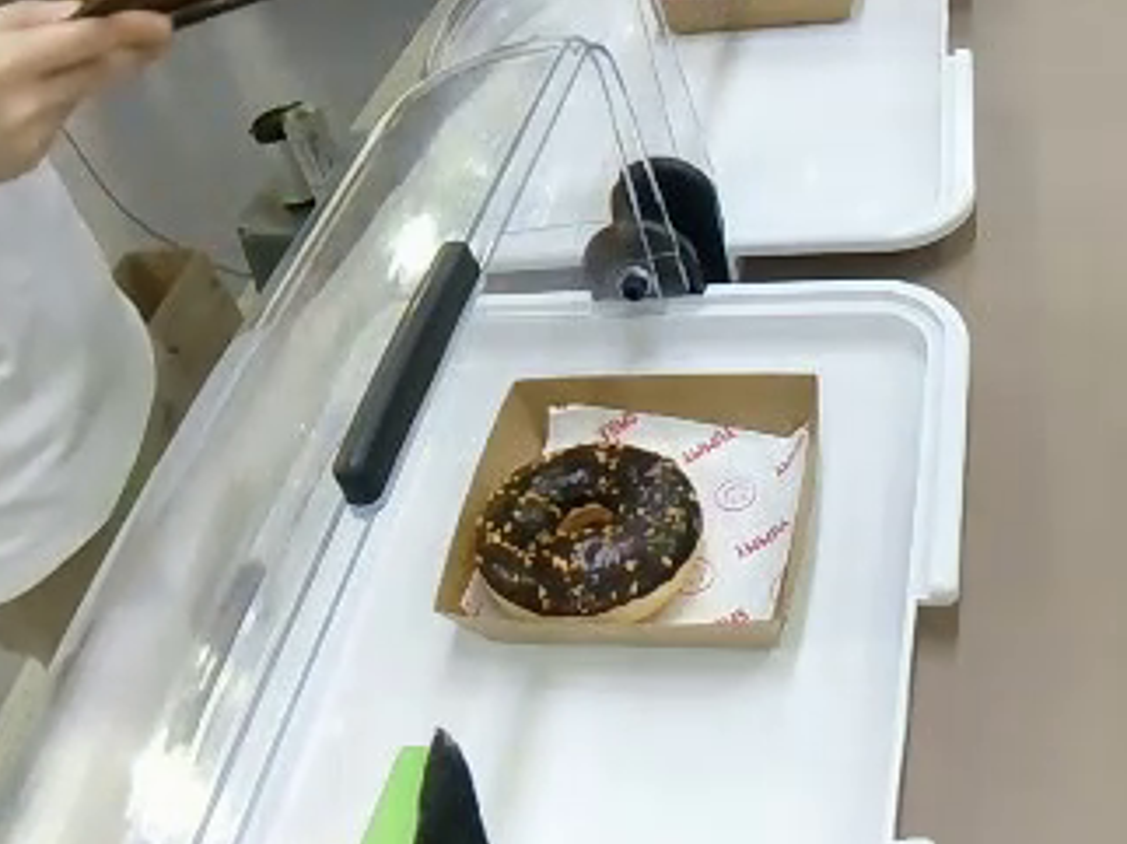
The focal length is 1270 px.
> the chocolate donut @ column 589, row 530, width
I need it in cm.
9.1 cm
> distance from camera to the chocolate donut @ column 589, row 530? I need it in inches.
20.1 in
